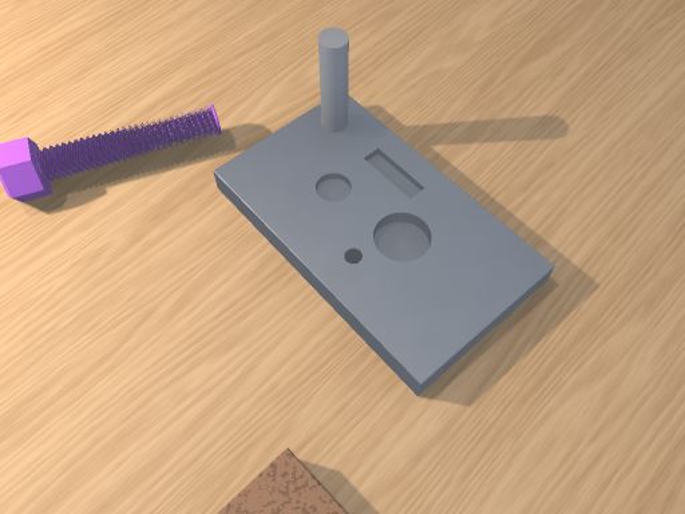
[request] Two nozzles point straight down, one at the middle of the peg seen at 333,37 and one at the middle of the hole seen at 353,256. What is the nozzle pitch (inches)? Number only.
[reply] 4
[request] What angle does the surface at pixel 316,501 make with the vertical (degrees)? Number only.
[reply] 90
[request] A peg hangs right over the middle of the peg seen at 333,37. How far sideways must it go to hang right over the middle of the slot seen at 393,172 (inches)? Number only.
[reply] 2
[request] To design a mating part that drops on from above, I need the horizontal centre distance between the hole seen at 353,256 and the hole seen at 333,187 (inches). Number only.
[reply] 2
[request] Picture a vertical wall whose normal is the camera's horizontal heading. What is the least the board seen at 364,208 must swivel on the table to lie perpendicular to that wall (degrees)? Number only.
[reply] 41
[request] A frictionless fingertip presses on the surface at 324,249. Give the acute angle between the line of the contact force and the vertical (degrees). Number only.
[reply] 0
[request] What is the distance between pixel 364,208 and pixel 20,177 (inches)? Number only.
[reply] 8
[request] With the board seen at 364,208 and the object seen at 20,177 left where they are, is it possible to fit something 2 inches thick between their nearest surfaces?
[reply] Nope
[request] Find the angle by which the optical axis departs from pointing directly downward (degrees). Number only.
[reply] 31
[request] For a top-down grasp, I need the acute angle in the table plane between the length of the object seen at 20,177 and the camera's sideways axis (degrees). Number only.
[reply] 20
